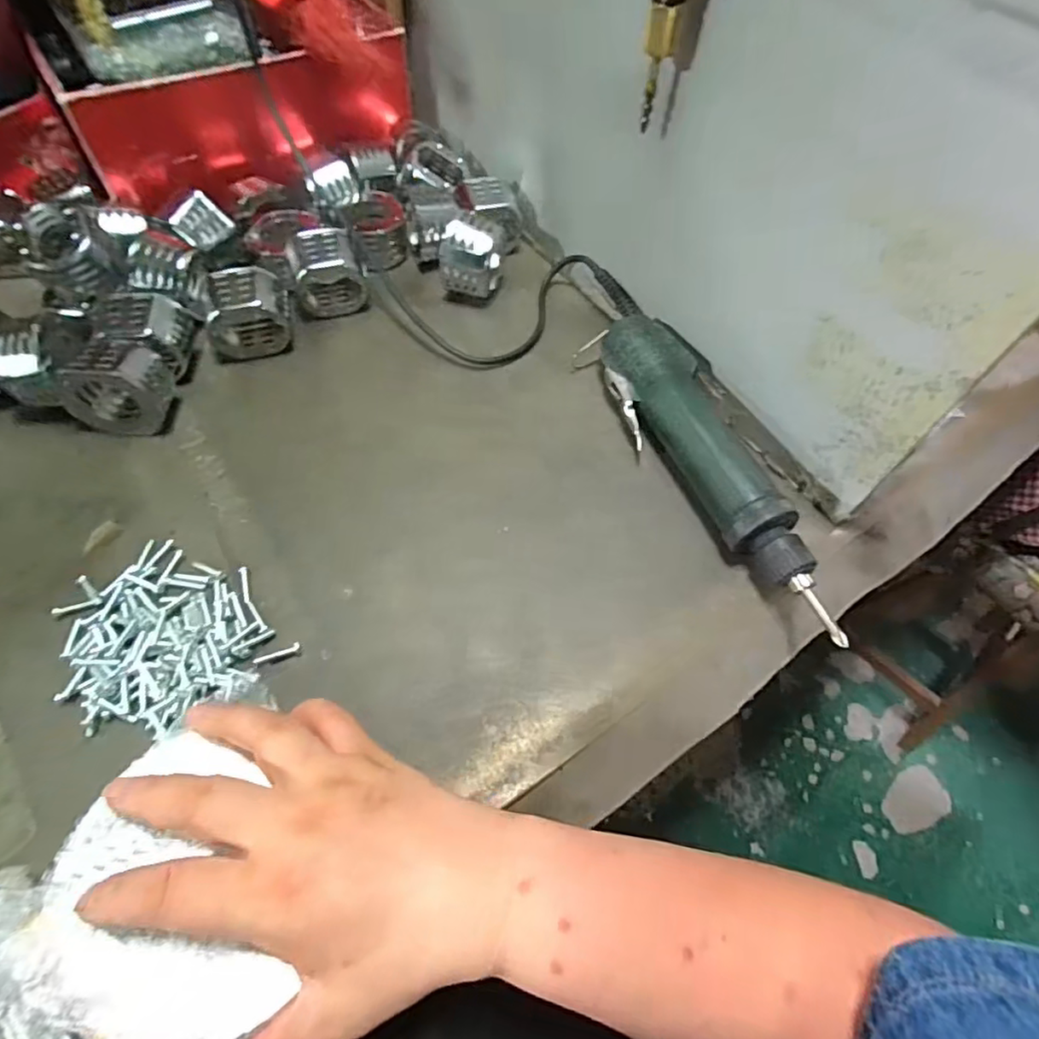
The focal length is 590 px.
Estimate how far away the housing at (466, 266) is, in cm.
45.6
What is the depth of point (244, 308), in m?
0.398
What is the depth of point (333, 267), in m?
0.419
